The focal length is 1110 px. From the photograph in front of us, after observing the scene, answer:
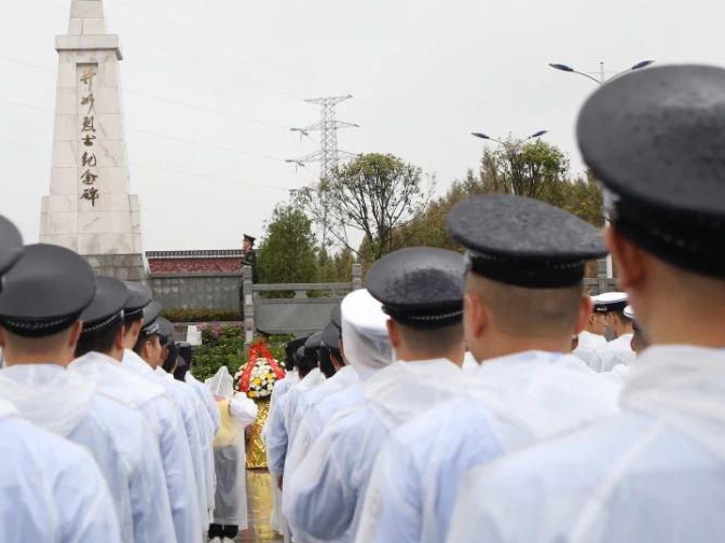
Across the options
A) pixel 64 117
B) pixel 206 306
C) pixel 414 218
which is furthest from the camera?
pixel 414 218

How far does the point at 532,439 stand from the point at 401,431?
1.02 feet

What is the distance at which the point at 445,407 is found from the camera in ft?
8.95

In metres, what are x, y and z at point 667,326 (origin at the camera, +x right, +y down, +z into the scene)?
(0.42, 0.08, 1.59)

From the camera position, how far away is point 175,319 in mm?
28979

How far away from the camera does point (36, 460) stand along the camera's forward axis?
2362 millimetres

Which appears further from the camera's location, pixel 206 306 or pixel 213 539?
pixel 206 306

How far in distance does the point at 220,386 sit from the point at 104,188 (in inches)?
522

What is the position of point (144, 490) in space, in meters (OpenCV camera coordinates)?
(-0.78, 0.78, 3.90)

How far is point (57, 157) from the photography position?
23.9 meters

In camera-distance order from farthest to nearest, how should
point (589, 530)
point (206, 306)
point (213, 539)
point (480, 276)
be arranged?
point (206, 306) → point (213, 539) → point (480, 276) → point (589, 530)

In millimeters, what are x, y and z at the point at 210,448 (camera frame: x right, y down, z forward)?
(-1252, 1467, 9099)

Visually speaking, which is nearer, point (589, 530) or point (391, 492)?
point (589, 530)

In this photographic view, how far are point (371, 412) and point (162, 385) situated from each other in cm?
160

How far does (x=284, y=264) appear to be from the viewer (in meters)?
43.3

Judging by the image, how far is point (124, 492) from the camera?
3.78 metres

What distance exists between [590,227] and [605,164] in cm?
128

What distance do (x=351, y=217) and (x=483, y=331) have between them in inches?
1636

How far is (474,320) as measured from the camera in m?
2.60

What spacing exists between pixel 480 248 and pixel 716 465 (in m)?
1.07

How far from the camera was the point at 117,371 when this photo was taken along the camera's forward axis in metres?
4.42

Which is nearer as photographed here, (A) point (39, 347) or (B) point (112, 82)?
(A) point (39, 347)

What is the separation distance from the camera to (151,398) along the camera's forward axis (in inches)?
177
